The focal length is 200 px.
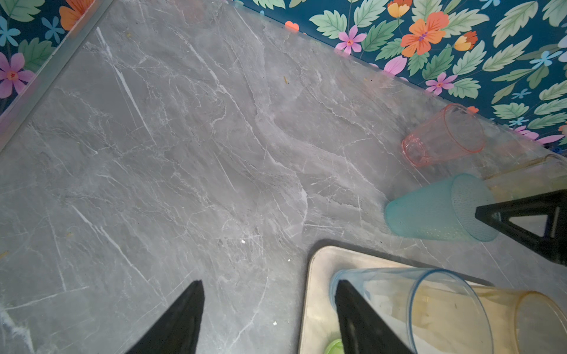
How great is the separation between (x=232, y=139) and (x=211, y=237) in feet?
0.464

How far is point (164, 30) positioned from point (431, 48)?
0.528 metres

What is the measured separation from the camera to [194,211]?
27.1cm

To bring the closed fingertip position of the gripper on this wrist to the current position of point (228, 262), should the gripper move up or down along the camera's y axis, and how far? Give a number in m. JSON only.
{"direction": "down", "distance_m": 0.053}

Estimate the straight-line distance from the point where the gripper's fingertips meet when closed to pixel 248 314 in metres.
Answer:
0.195

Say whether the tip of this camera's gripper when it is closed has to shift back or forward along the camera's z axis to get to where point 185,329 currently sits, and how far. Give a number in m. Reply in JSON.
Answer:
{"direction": "back", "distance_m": 0.020}

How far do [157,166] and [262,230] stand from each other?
168mm

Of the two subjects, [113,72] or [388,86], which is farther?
[388,86]

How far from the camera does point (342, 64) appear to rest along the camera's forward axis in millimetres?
425

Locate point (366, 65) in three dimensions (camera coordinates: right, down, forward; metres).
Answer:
(0.214, -0.241, 0.449)

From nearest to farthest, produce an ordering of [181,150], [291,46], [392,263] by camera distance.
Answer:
[181,150] < [392,263] < [291,46]

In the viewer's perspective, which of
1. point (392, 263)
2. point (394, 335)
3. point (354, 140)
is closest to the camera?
point (394, 335)

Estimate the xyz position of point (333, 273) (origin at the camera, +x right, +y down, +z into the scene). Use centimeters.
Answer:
(8.9, 13.0, 29.0)

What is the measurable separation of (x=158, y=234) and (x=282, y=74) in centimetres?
32.4

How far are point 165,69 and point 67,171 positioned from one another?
0.190m

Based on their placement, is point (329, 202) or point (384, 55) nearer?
point (329, 202)

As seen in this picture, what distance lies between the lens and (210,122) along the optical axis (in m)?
0.312

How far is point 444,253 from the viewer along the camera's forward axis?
35.4 centimetres

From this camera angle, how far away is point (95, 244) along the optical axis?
0.766 feet

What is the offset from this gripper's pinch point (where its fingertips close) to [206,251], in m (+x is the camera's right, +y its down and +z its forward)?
(-0.086, 0.039, 0.166)

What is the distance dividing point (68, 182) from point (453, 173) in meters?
0.655

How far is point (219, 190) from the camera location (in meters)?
0.286

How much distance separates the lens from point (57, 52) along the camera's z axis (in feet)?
1.047

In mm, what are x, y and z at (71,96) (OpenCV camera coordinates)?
(-276, -106, 273)

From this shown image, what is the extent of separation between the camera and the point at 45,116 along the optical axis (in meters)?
0.258

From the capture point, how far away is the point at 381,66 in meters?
0.478
